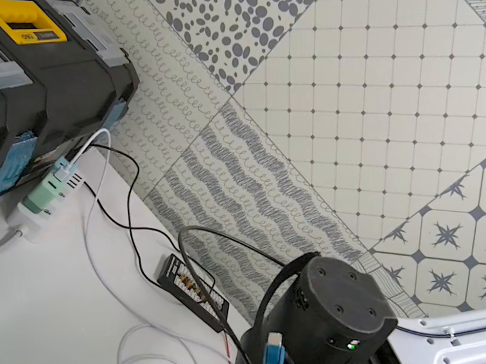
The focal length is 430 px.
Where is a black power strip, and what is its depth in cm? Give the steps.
Location: (176, 282)
Edges: (161, 263), (225, 317)
Span in pixels = √((225 - 161)² + (317 - 263)²) = 84 px
Physical span ≈ 14.2 cm
Distance = focal length × physical span / span in pixels = 430 × 14.2 / 84 = 72.7 cm
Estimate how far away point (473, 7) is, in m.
0.635
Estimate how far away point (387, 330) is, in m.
0.277
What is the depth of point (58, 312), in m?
0.552
